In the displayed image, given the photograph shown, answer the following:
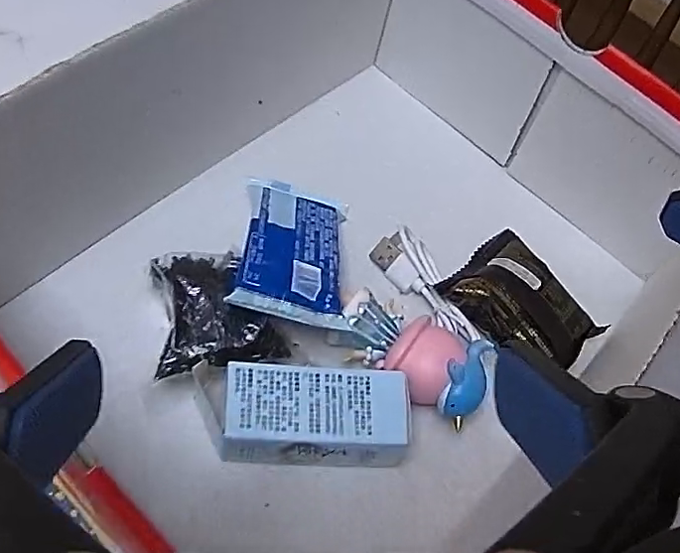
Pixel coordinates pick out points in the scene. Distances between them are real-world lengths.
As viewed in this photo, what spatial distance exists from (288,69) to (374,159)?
0.227 feet

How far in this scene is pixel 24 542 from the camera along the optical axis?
6.7cm

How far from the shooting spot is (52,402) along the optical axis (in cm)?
11.3

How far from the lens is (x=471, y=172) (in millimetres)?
403

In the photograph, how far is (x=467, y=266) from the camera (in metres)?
0.350

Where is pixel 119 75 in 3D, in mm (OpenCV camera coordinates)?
(-85, -76, 270)

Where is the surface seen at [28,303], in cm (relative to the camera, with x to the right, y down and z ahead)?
(-13.8, 1.5, 31.0)

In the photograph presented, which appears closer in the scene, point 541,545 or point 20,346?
point 541,545

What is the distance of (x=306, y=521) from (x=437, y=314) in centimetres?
11.3

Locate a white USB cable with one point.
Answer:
(407,263)

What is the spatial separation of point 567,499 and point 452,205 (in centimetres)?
32.2

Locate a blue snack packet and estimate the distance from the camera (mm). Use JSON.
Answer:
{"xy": [293, 248], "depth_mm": 320}

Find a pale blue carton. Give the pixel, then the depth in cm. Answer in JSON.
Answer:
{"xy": [318, 412], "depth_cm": 28.2}

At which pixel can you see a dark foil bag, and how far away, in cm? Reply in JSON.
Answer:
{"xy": [204, 313], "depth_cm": 30.0}

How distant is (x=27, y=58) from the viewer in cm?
39.2

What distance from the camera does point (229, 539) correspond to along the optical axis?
0.279 m

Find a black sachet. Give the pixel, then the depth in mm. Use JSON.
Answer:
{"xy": [521, 303], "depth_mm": 326}

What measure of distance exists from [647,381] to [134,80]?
0.932ft

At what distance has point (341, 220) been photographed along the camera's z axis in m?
0.367

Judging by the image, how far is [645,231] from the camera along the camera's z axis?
1.190 ft

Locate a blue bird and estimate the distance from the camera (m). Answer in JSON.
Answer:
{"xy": [463, 390], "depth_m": 0.302}

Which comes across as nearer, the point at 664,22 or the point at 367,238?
the point at 367,238

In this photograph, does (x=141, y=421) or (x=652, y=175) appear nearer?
(x=141, y=421)
